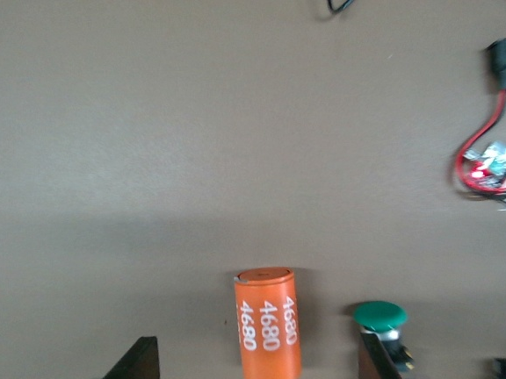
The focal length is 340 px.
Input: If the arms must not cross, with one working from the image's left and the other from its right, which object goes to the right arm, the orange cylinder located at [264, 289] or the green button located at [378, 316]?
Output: the green button
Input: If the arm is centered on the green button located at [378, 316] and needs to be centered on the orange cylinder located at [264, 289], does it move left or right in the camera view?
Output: left
